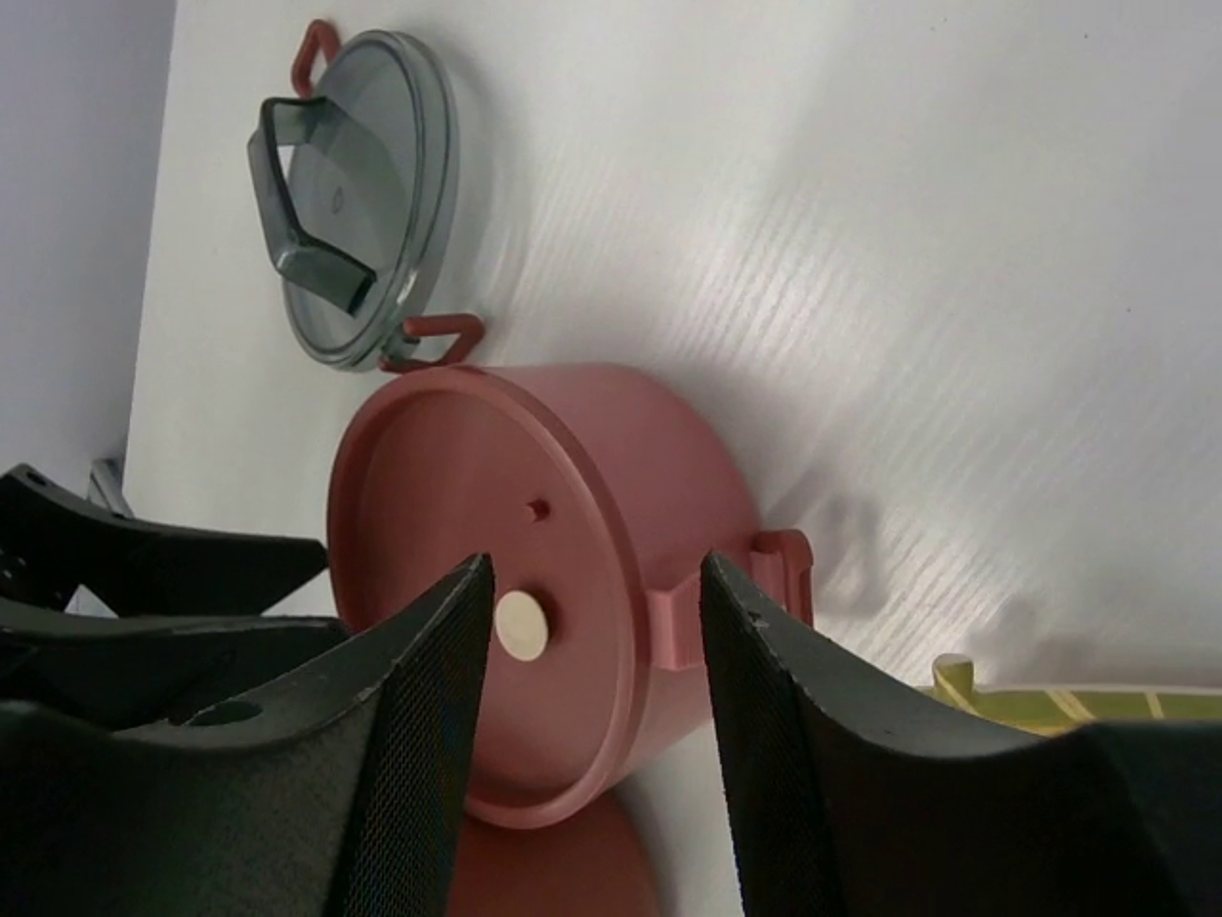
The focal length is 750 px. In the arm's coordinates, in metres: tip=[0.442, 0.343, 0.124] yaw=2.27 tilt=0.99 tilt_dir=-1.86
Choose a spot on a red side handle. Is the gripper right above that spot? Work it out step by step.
Red side handle: at (319, 39)
Going straight down, the gripper lands at: (810, 506)
Offset right in the picture ~ -0.250 m
Offset up in the picture ~ 0.200 m
Picture right, in the arm's axes = (cos(yaw), sin(yaw)) = (cos(2.27), sin(2.27)) = (-0.644, 0.765)
Picture up, in the arm's axes = (-sin(yaw), cos(yaw)) = (-0.765, -0.644)
Move = offset right * picture right + offset up * picture up = -0.250 * (-0.644, 0.765) + 0.200 * (-0.765, -0.644) = (0.008, -0.320) m
Target = tip + move = (0.442, 0.343) + (0.008, -0.320) = (0.450, 0.023) m
Length of the move = sqrt(0.008**2 + (-0.320)**2) = 0.320 m
Lined up (within 0.02 m)? 0.320 >= 0.02, so no
